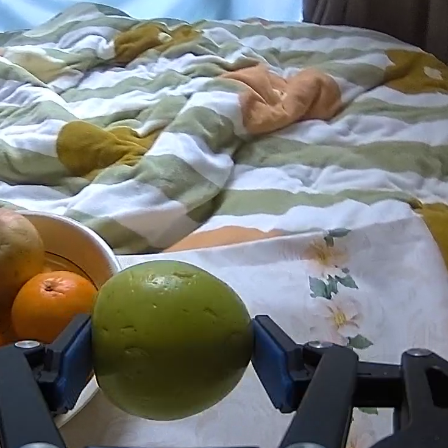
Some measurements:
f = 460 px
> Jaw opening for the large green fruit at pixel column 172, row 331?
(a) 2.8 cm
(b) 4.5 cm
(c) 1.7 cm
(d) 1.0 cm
b
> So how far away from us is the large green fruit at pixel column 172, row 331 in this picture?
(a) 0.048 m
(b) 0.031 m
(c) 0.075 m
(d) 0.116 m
d
